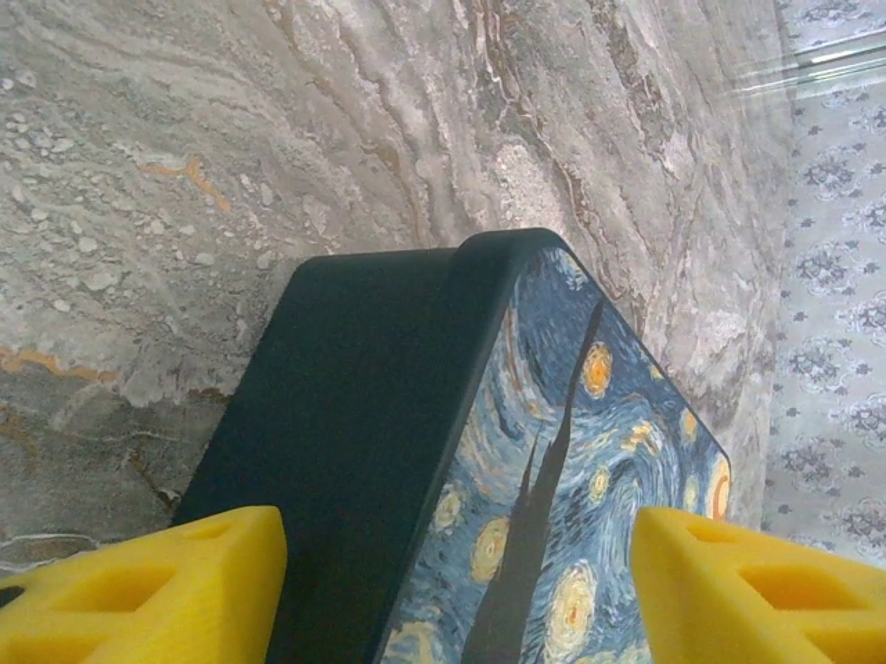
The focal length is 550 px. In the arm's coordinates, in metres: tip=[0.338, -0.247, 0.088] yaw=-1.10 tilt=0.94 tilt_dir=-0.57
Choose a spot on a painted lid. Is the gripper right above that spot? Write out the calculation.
Painted lid: at (582, 457)
Where the gripper would land: (457, 537)
Gap right in the picture ≈ 0.039 m
Gap up in the picture ≈ 0.007 m
Picture right, in the arm's axes = (cos(yaw), sin(yaw)) = (cos(-1.10), sin(-1.10)) = (0.454, -0.891)
Picture up, in the arm's axes = (-sin(yaw), cos(yaw)) = (0.891, 0.454)
Move = gap right × picture right + gap up × picture up = 0.039 × (0.454, -0.891) + 0.007 × (0.891, 0.454) = (0.024, -0.032) m
Goal = tip + move = (0.338, -0.247) + (0.024, -0.032) = (0.362, -0.279) m
Distance to move = √(0.024² + (-0.032)²) = 0.040 m
Lined up (within 0.02 m)? 0.040 ≥ 0.02, so no
